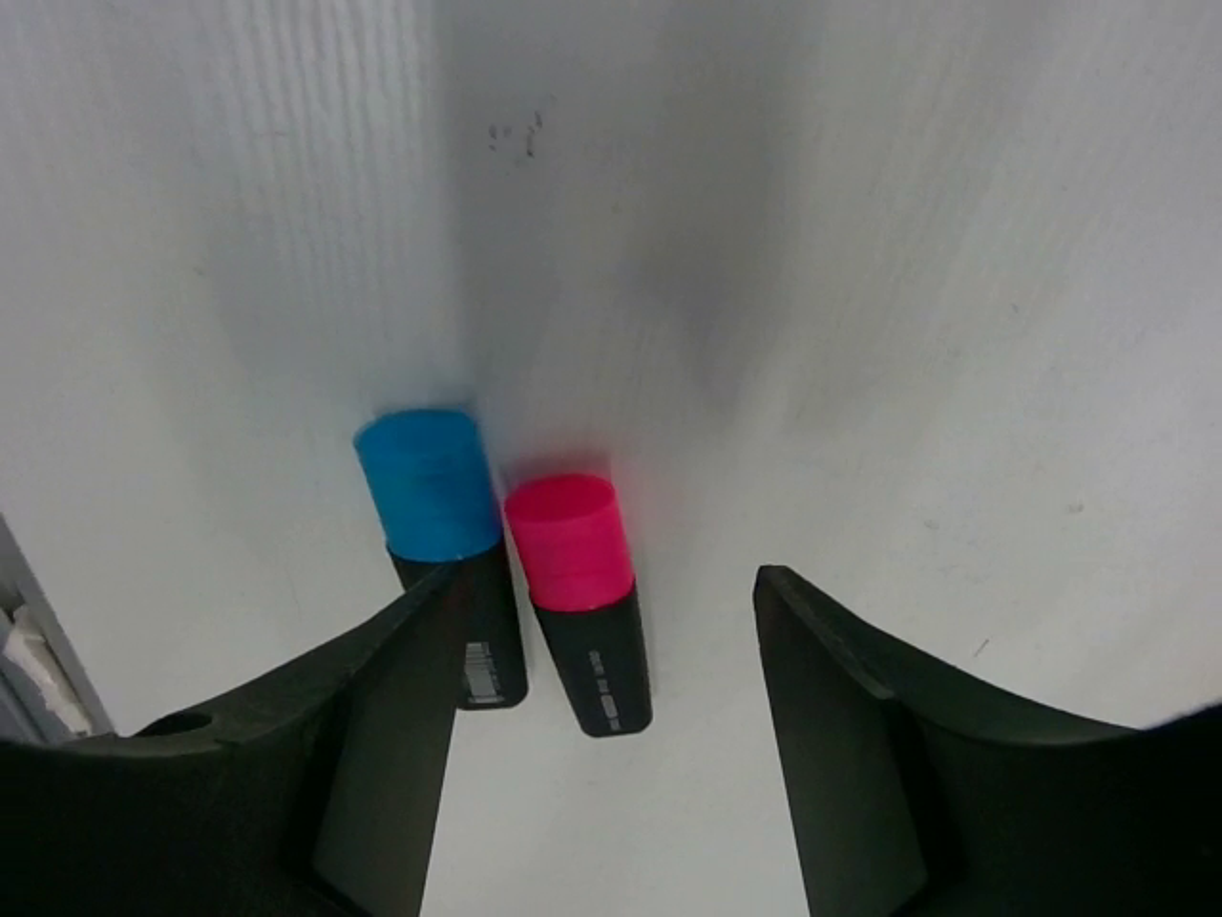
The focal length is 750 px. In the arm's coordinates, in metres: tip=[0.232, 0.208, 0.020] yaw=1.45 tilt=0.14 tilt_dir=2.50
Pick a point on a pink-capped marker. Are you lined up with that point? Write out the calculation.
Pink-capped marker: pixel (566, 524)
Going straight down, the gripper lands at: (602, 488)
Offset right in the image ≈ -0.009 m
Offset up in the image ≈ -0.004 m
Image right, in the arm's axes = (cos(yaw), sin(yaw)) = (cos(1.45), sin(1.45)) = (0.121, 0.993)
Image up, in the arm's axes = (-sin(yaw), cos(yaw)) = (-0.993, 0.121)
Move = offset right × image right + offset up × image up = -0.009 × (0.121, 0.993) + (-0.004) × (-0.993, 0.121) = (0.003, -0.009) m
Goal = tip + move = (0.232, 0.208) + (0.003, -0.009) = (0.235, 0.199) m
Distance to move = √(0.003² + (-0.009)²) = 0.009 m
Lined up (within 0.02 m)? 0.009 < 0.02, so yes
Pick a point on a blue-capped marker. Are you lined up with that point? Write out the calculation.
Blue-capped marker: pixel (422, 457)
Going straight down, the gripper lands at: (602, 488)
Offset right in the image ≈ -0.037 m
Offset up in the image ≈ 0.016 m
Image right, in the arm's axes = (cos(yaw), sin(yaw)) = (cos(1.45), sin(1.45)) = (0.121, 0.993)
Image up, in the arm's axes = (-sin(yaw), cos(yaw)) = (-0.993, 0.121)
Move = offset right × image right + offset up × image up = -0.037 × (0.121, 0.993) + 0.016 × (-0.993, 0.121) = (-0.020, -0.035) m
Goal = tip + move = (0.232, 0.208) + (-0.020, -0.035) = (0.212, 0.173) m
Distance to move = √((-0.020)² + (-0.035)²) = 0.040 m
Lined up (within 0.02 m)? 0.040 ≥ 0.02, so no
